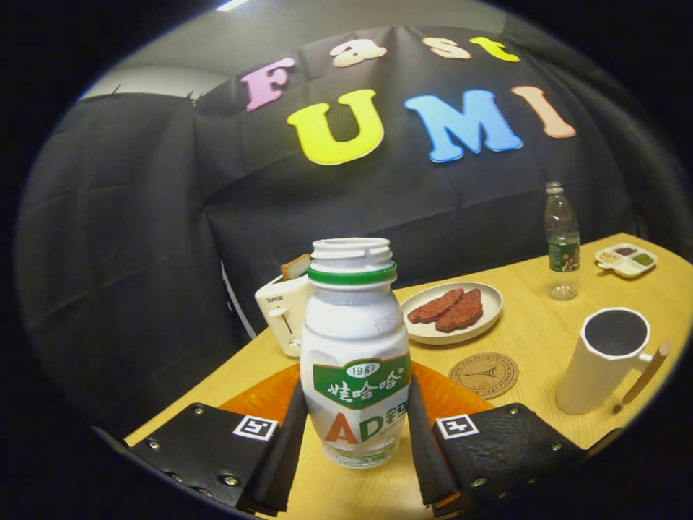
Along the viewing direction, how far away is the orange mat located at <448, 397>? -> approximately 8.5 centimetres
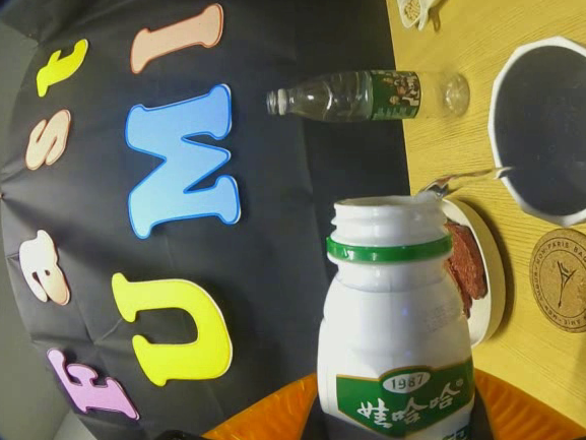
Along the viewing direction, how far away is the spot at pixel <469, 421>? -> approximately 8.8 centimetres
